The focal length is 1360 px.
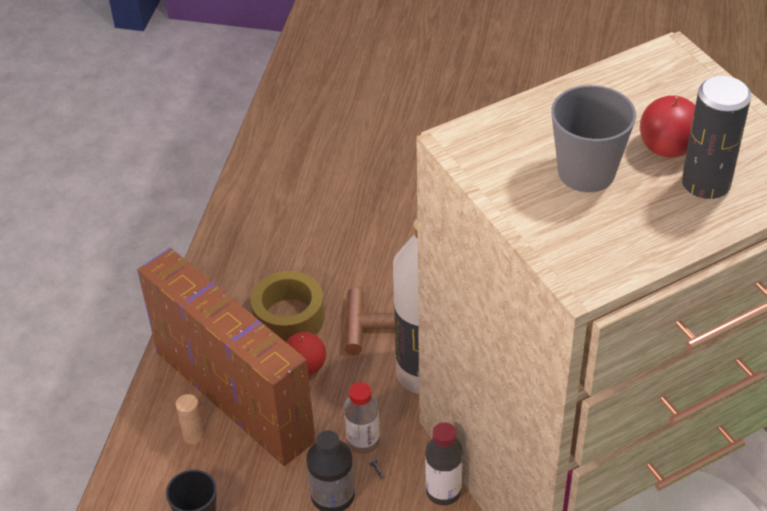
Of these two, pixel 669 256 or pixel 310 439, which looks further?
pixel 310 439

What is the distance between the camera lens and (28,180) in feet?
10.807

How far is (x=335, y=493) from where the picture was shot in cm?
180.8

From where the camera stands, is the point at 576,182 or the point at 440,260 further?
the point at 440,260

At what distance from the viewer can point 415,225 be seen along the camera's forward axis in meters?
1.776

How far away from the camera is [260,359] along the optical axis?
5.863ft

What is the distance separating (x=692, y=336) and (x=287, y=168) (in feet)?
3.407

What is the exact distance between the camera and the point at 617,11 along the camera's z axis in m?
2.581

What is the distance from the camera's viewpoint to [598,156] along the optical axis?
1.420 metres

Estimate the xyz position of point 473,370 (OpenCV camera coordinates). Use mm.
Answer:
(110, 141, 1665)

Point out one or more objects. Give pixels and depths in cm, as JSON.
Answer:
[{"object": "bottle", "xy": [443, 465], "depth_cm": 177.7}]

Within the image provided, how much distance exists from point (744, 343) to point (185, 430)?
78.9 cm

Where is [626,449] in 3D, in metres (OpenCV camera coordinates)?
(0.284, 0.226, 1.585)

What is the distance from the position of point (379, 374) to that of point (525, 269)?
24.83 inches

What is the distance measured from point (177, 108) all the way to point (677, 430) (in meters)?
2.123

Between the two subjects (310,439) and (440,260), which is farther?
(310,439)

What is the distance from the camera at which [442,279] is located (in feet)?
5.386

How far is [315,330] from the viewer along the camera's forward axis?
2.051 m
